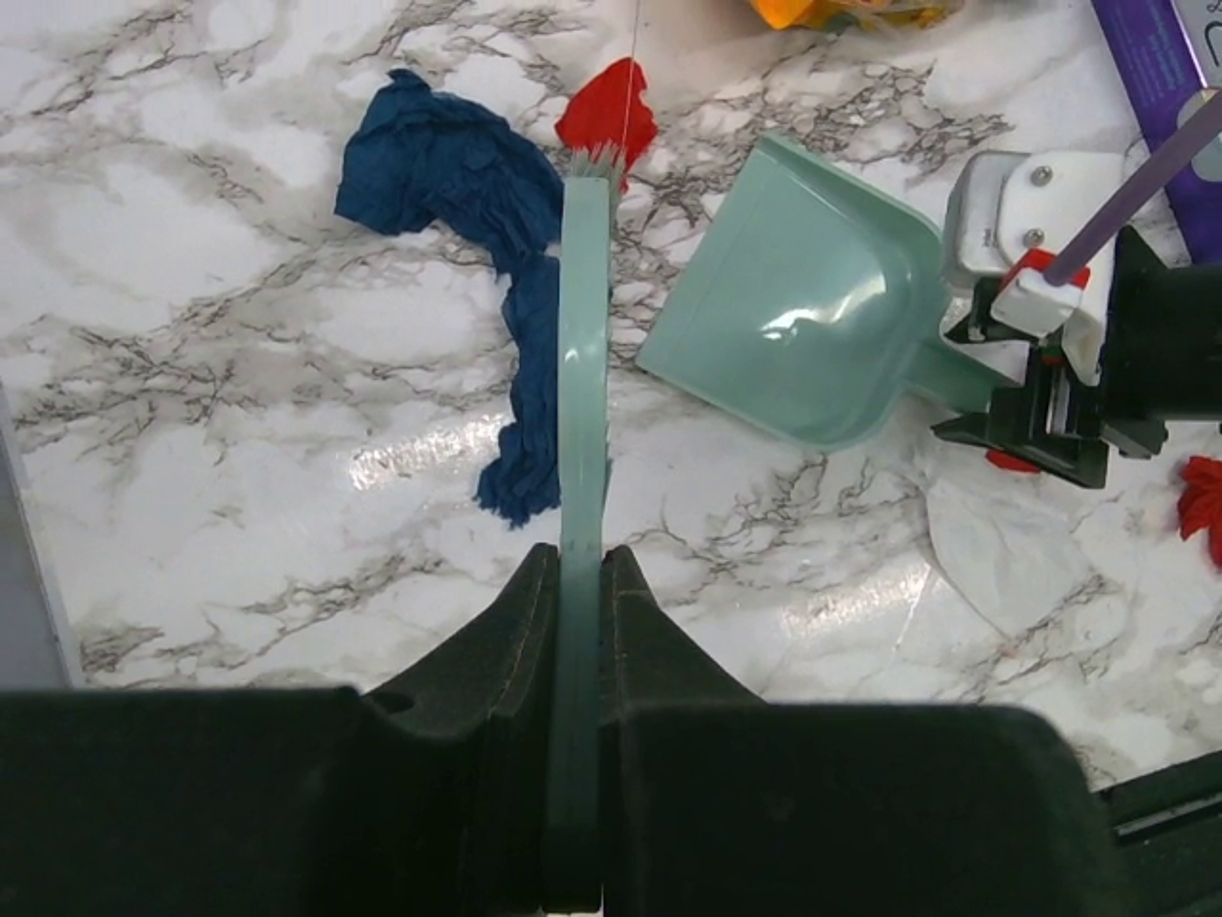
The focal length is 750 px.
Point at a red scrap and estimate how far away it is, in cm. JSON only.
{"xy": [611, 106], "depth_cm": 39.0}
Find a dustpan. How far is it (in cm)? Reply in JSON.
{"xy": [802, 308], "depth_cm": 40.4}
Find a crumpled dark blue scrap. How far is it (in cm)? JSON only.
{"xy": [449, 172], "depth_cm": 37.8}
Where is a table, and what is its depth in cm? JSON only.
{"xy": [231, 480], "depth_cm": 37.5}
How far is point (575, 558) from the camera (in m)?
0.129
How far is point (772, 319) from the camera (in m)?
0.402
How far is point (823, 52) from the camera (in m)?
0.407
